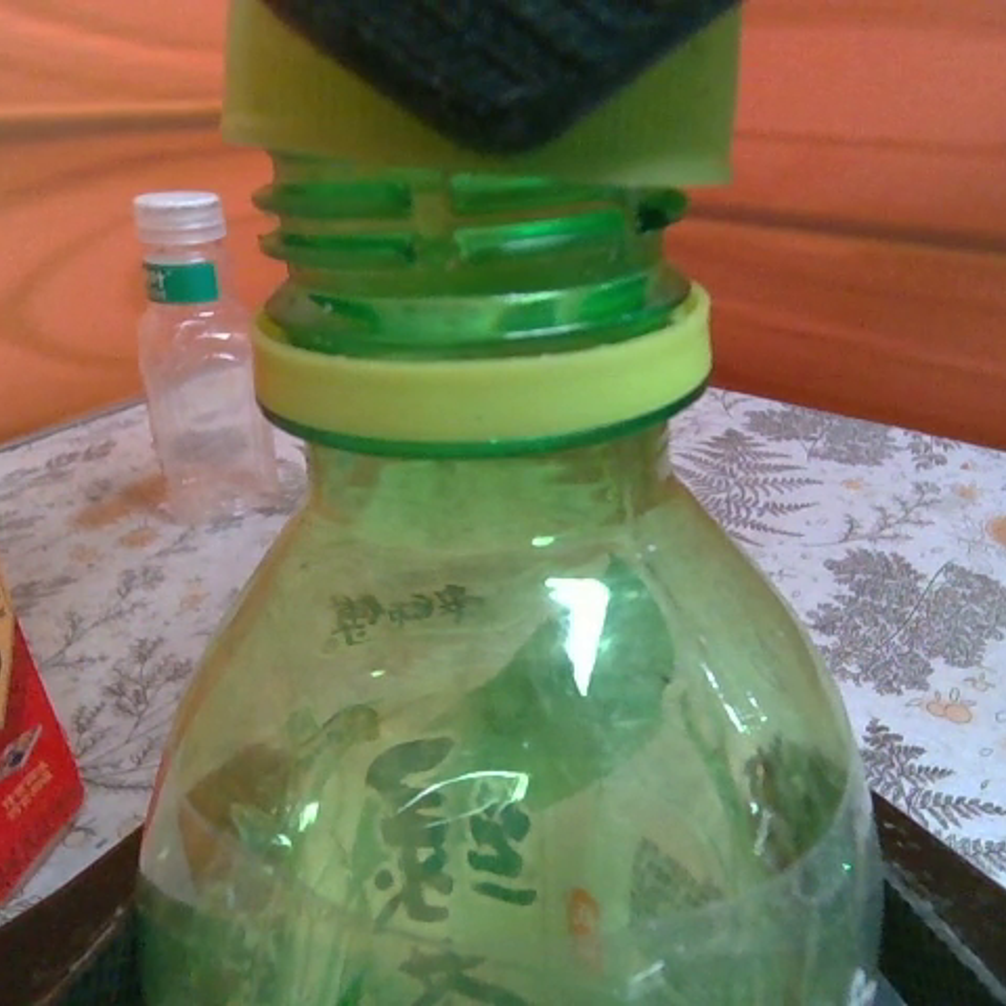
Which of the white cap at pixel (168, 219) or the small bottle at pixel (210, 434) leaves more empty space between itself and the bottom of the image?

the white cap

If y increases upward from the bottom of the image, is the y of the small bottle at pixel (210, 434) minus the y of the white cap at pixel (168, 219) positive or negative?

negative

